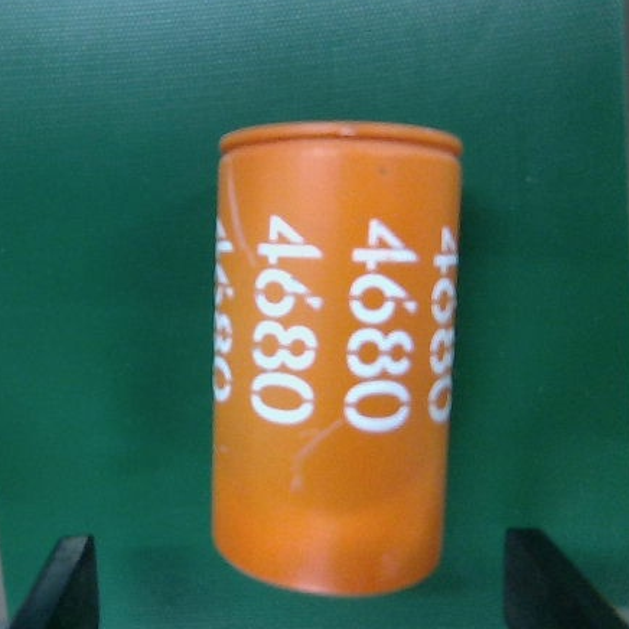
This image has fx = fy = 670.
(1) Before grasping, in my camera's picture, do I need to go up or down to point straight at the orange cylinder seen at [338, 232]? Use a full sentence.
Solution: To aim directly at the orange cylinder, the end effector must shift, in its own camera frame, up.
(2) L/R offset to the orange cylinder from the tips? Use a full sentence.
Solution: The side offset from the fingertips to the orange cylinder works out to 0.4 cm to the right.
